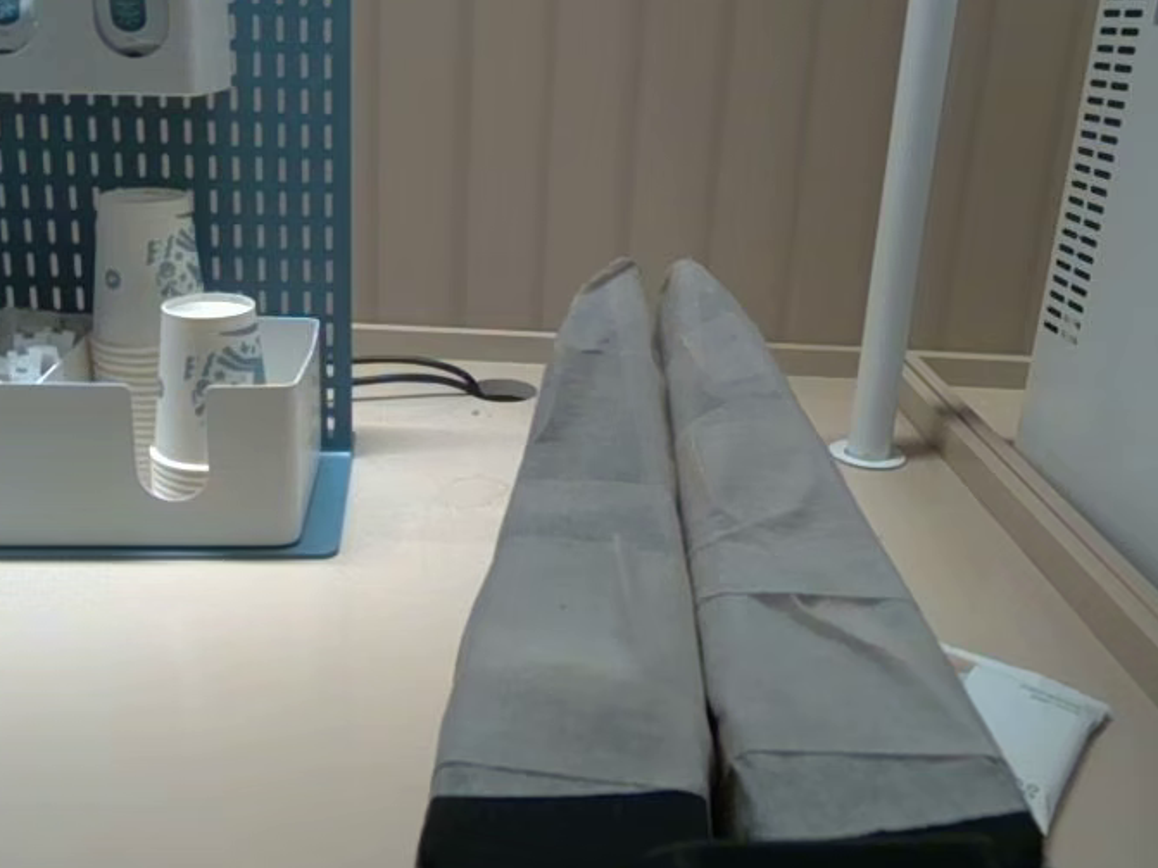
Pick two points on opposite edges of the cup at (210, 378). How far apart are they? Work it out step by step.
True span: about 5.7 cm
Opposite edges: (159, 376), (264, 382)
Span in the image = sqrt((264 - 159)^2 + (382 - 376)^2) = 105 px
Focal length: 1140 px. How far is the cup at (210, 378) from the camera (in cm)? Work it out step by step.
Depth = focal length * true span / span in the image = 1140 * 5.7 / 105 = 61.9 cm
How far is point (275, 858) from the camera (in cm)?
42.9
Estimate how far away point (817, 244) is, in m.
1.014
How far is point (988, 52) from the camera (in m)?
0.962
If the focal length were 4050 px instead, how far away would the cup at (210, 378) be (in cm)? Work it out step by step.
Depth = focal length * true span / span in the image = 4050 * 5.7 / 105 = 219.9 cm
